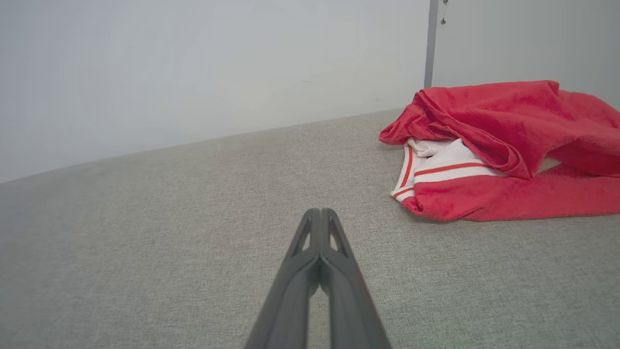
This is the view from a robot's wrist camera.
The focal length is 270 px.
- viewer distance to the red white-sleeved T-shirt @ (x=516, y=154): 20.3 cm
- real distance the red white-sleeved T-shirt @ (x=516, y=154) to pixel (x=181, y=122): 61.8 cm
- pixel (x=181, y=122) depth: 60.8 cm
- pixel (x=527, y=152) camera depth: 20.4 cm
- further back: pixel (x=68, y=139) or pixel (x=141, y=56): pixel (x=68, y=139)
